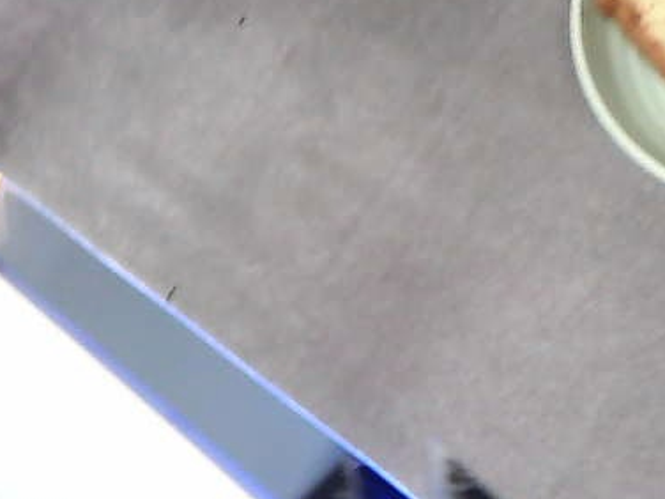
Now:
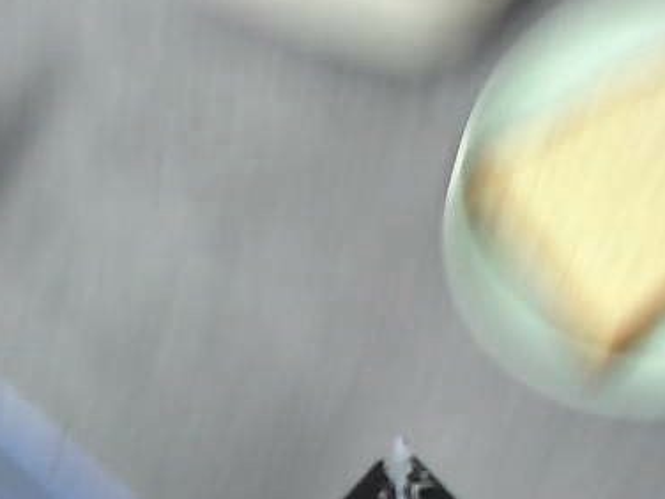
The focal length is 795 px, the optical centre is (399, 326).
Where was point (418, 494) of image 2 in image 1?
on the gripper
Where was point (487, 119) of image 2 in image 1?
out of view
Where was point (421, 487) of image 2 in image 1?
on the gripper
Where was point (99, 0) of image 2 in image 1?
out of view
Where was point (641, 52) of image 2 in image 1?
out of view
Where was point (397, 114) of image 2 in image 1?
out of view
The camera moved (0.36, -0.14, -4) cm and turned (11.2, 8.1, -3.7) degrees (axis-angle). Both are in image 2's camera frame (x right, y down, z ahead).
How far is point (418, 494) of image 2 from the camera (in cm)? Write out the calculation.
Same point in image 1: it moves with the camera, so can't triangulate
Depth by eye ≈ 11.5 cm
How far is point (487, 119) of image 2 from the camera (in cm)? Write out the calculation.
Same point in image 1: out of view, so can't triangulate
Depth by eye ≈ 43.5 cm
